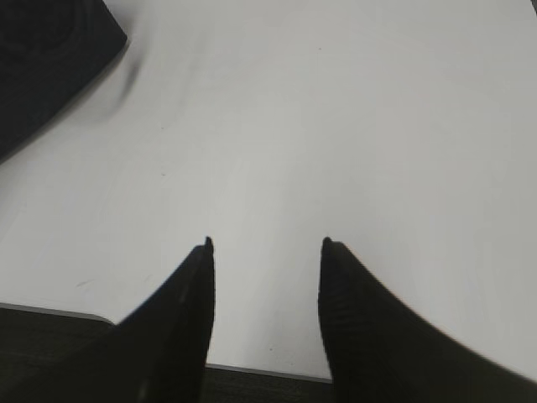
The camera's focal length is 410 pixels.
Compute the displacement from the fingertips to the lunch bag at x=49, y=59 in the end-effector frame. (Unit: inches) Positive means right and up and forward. -7.9, +0.8, +12.5
